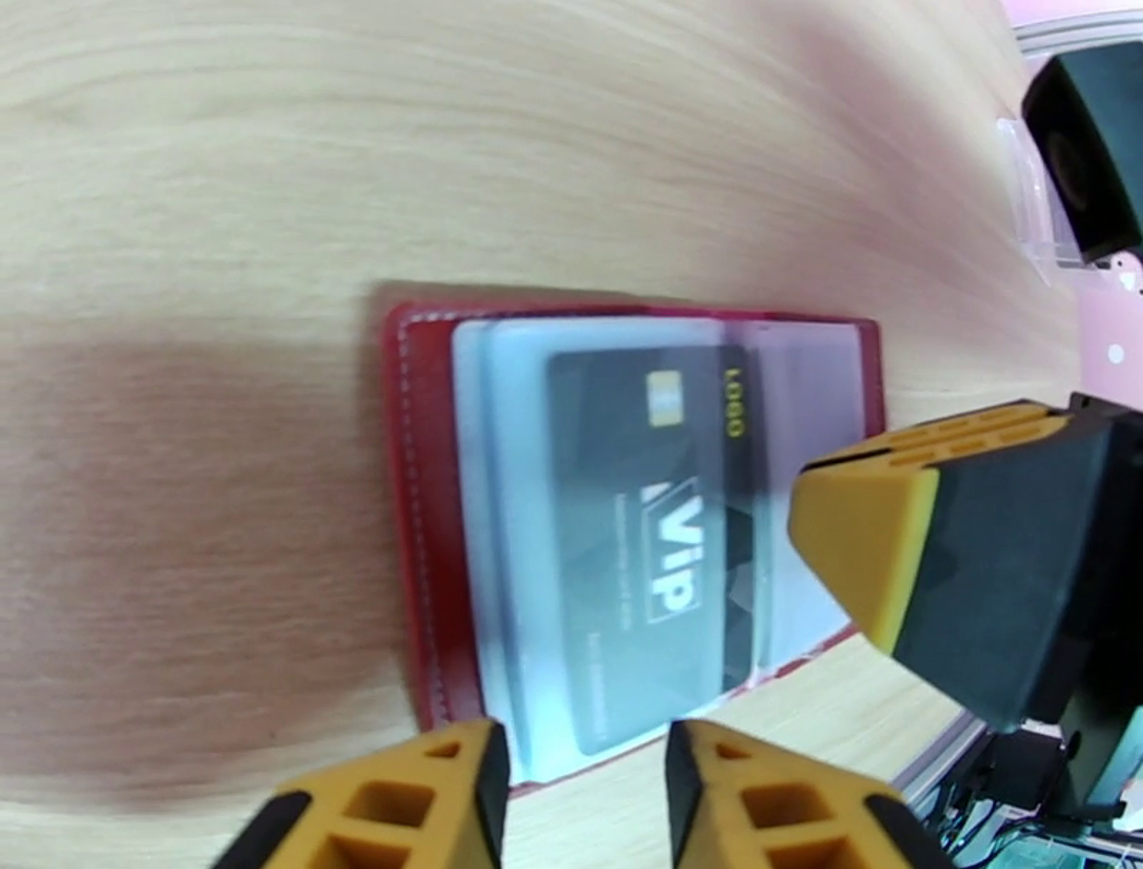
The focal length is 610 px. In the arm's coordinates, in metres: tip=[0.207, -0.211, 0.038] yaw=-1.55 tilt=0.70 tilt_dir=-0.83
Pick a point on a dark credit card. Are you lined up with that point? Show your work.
Dark credit card: pixel (627, 545)
Spot straight below the gripper: (527, 694)
Offset right in the picture: about 0.022 m
Offset up in the picture: about 0.028 m
Picture right, in the arm's axes = (cos(yaw), sin(yaw)) = (cos(-1.55), sin(-1.55)) = (0.021, -1.000)
Picture up, in the arm's axes = (-sin(yaw), cos(yaw)) = (1.000, 0.021)
Move = offset right * picture right + offset up * picture up = 0.022 * (0.021, -1.000) + 0.028 * (1.000, 0.021) = (0.028, -0.021) m
Target = tip + move = (0.207, -0.211) + (0.028, -0.021) = (0.235, -0.232) m
Distance to move = sqrt(0.028^2 + (-0.021)^2) = 0.035 m
Lined up (within 0.02 m)? 0.035 >= 0.02, so no
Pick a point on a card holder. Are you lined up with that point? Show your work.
Card holder: pixel (426, 573)
Spot straight below the gripper: (527, 694)
Offset right in the picture: about -0.016 m
Offset up in the picture: about 0.024 m
Picture right, in the arm's axes = (cos(yaw), sin(yaw)) = (cos(-1.55), sin(-1.55)) = (0.021, -1.000)
Picture up, in the arm's axes = (-sin(yaw), cos(yaw)) = (1.000, 0.021)
Move = offset right * picture right + offset up * picture up = -0.016 * (0.021, -1.000) + 0.024 * (1.000, 0.021) = (0.024, 0.017) m
Target = tip + move = (0.207, -0.211) + (0.024, 0.017) = (0.231, -0.194) m
Distance to move = sqrt(0.024^2 + 0.017^2) = 0.029 m
Lined up (within 0.02 m)? 0.029 >= 0.02, so no
